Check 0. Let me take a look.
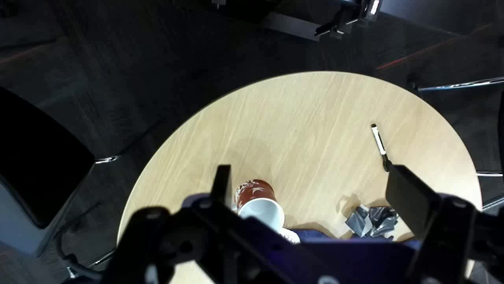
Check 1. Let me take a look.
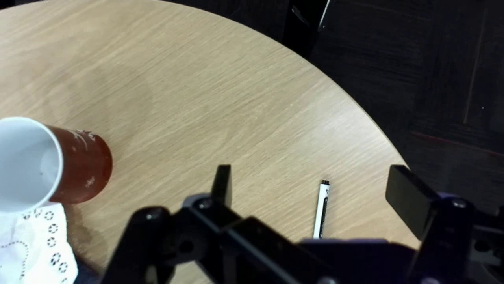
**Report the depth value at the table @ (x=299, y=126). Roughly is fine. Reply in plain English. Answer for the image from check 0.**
620 millimeters or so.

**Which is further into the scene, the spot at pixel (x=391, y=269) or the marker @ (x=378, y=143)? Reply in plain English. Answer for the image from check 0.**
The marker @ (x=378, y=143) sits farther back.

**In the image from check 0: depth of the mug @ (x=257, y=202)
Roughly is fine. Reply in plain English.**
Approximately 603 millimeters.

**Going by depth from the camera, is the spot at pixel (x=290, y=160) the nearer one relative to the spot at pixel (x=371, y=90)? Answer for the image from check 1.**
yep

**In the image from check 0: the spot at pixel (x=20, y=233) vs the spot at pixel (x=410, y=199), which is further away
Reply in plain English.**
The farther one is the spot at pixel (x=20, y=233).

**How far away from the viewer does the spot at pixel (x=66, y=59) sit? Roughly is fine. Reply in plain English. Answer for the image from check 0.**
I'd say 1211 millimeters.

